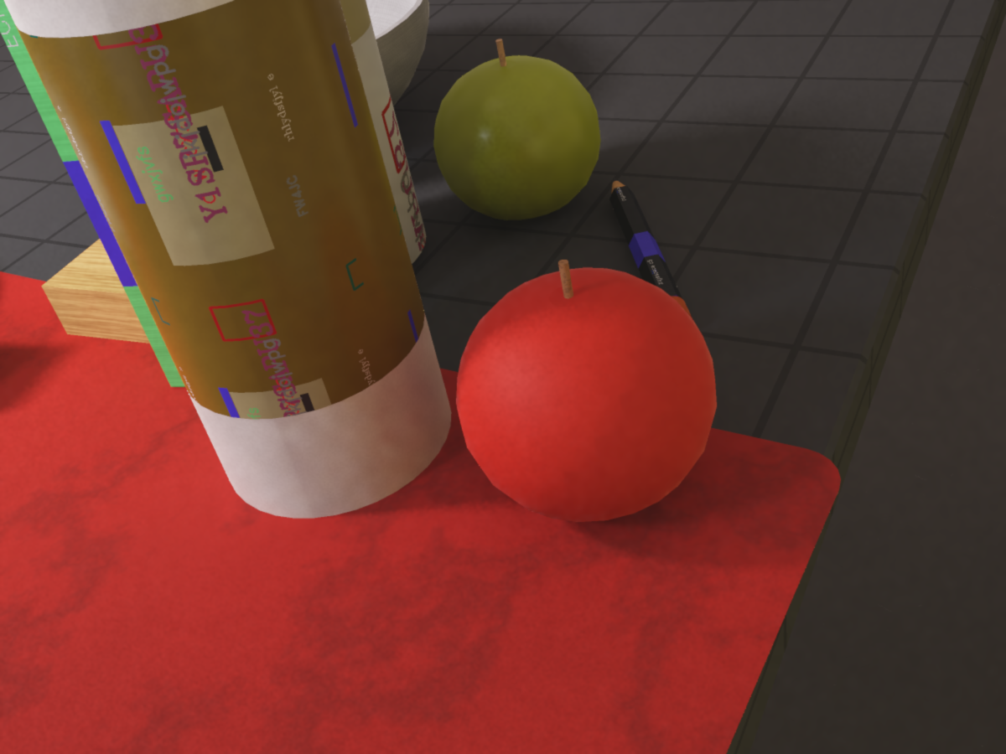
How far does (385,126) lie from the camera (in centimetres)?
37.9

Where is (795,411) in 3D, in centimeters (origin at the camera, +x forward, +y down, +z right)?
(31.0, 1.1, 8.9)

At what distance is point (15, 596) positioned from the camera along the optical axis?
0.31 metres

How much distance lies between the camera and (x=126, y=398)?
0.38 meters

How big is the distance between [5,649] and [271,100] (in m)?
0.17

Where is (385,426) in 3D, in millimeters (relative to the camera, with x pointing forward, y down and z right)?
(300, 14, -35)

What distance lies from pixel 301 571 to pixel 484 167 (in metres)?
0.18

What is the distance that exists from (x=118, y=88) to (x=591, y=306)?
12.1 centimetres

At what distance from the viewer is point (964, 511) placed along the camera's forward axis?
135.0cm

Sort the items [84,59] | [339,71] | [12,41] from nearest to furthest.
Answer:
[84,59]
[339,71]
[12,41]

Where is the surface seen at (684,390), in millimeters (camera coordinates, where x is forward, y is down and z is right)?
(254, 3, 45)

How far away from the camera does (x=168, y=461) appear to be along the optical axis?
1.132 feet

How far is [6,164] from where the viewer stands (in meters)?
0.59

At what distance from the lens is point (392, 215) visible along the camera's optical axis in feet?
0.94

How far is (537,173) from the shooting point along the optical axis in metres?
0.40

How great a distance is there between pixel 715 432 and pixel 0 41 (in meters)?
0.74

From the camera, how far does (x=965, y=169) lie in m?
2.02

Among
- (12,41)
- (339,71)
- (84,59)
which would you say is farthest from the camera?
(12,41)

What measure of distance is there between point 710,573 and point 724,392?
7.4 cm

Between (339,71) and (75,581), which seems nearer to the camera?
(339,71)

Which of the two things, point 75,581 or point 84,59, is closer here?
point 84,59

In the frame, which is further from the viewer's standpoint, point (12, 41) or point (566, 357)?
point (12, 41)

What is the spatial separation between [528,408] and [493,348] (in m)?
0.02
